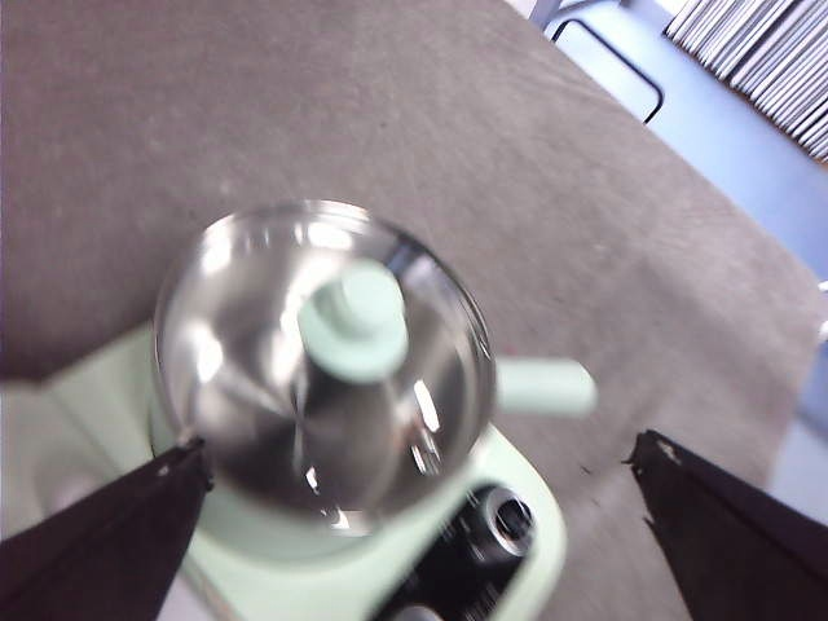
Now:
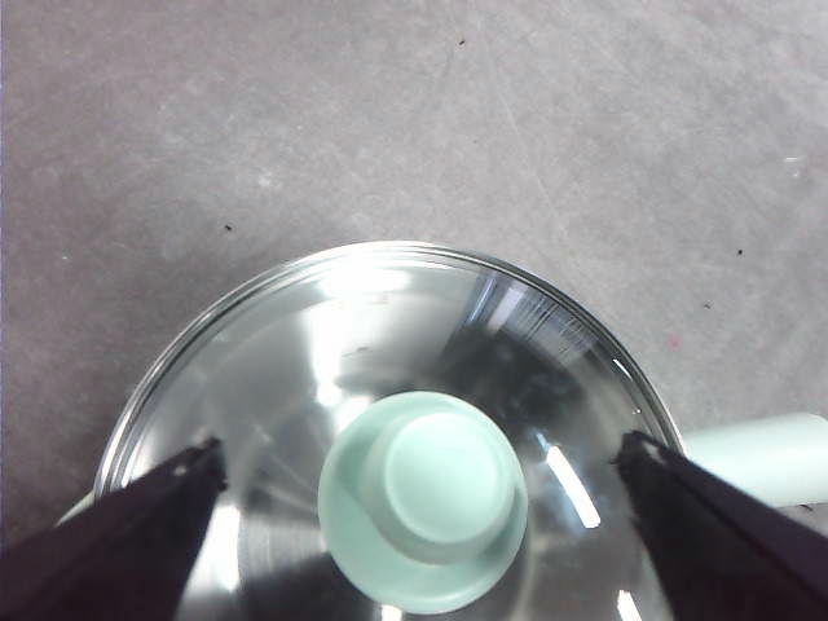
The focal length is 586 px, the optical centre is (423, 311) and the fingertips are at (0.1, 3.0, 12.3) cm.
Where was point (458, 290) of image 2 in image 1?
[382, 251]
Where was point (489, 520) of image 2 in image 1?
[390, 318]
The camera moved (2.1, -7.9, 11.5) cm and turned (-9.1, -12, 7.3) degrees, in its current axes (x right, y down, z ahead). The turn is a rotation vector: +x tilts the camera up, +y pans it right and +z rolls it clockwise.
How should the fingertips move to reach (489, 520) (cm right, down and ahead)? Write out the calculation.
Match in image 1: (390, 318)
Lens distortion: small
Corrected for the turn = (390, 318) rotated by (9.1, 12, -7.3) degrees = (509, 220)
Shift in y = 220 − 520 = -300 px
Pixels from centre = 220 − 311 = -91 px
Depth = (focal length × move down − pixels from centre × move ahead) / shift = (586 × (-7.9) − (-91) × 11.5) / (-300) = (-4629.4 − (-1046.5)) / (-300) = -3582.9 / (-300) = 11.9 cm
Right of the camera = (x − centre x) × depth / focal length = (489 − 423) × 11.9 / 586 = 1.3 cm
Down from the camera = (y − centre y) × depth / focal length = (520 − 311) × 11.9 / 586 = 4.2 cm
Offset = (right, down, depth) − fingertips = (1.3, 4.2, 11.9) − (0.1, 3.0, 12.3) = (1.2, 1.2, -0.4) cm
Would the fingertips close on that exact spot? maybe
